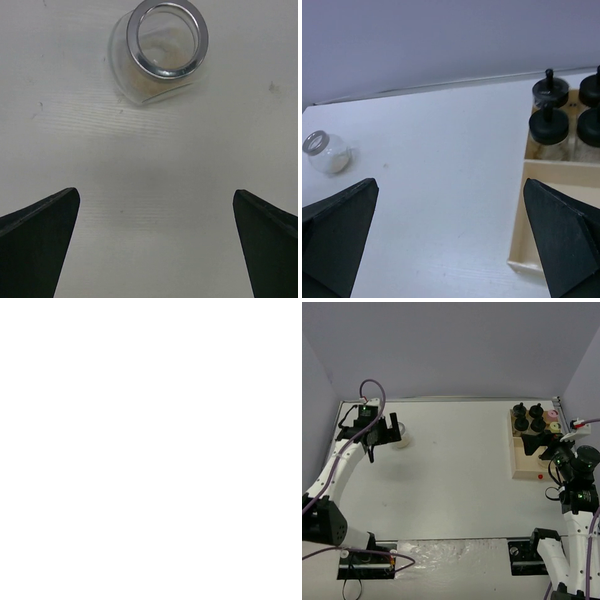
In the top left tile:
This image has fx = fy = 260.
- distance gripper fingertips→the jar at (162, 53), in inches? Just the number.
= 8.8
